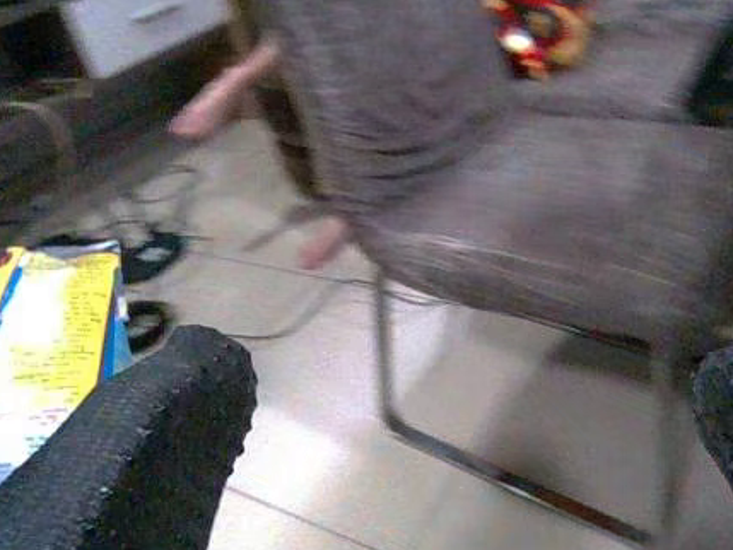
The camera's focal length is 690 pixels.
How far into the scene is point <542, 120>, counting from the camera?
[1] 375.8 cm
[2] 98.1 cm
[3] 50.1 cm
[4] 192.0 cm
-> 2
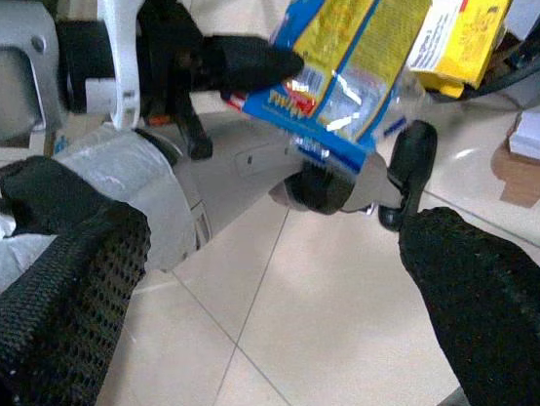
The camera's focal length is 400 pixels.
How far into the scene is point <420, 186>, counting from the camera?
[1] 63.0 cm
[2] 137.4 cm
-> 1
